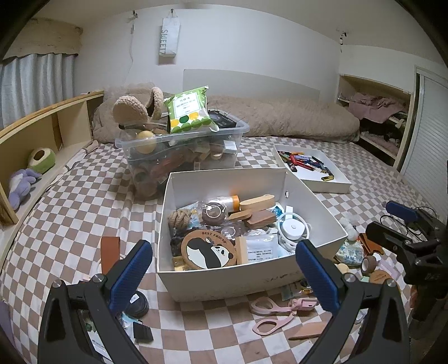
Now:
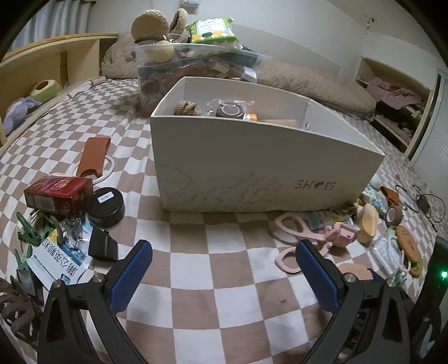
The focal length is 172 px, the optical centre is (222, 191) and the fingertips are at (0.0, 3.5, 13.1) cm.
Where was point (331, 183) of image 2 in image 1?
[295, 271]
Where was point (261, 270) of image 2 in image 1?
[243, 336]
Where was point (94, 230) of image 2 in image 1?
[135, 324]
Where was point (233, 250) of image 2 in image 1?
[224, 325]
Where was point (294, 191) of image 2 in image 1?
[264, 283]
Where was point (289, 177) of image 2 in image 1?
[257, 280]
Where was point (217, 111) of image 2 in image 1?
[202, 215]
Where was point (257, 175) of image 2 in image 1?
[235, 283]
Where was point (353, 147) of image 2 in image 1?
[316, 248]
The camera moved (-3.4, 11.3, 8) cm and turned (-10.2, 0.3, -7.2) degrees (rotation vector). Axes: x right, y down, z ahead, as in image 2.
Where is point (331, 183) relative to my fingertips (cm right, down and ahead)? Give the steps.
Same point in image 1: (295, 271)
Lens distortion: too large to triangulate
Depth by eye ≈ 19.0 cm
Right of the camera ≈ 14.0 cm
Down from the camera ≈ -1.1 cm
From the fingertips = (right, down, depth) - fingertips = (14.0, -1.1, 19.0) - (0.0, 3.5, 13.1) = (14.0, -4.6, 5.9) cm
Would the fingertips close on that exact spot? no
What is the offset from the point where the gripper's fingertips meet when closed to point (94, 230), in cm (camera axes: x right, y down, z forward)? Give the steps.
Same point in image 1: (135, 324)
Lens distortion: too large to triangulate
Depth by eye ≈ 12.9 cm
Right of the camera ≈ -12.3 cm
Down from the camera ≈ 3.7 cm
From the fingertips = (right, down, depth) - fingertips = (-12.3, 3.7, 12.9) - (0.0, 3.5, 13.1) = (-12.3, 0.2, -0.2) cm
Would the fingertips close on that exact spot? no
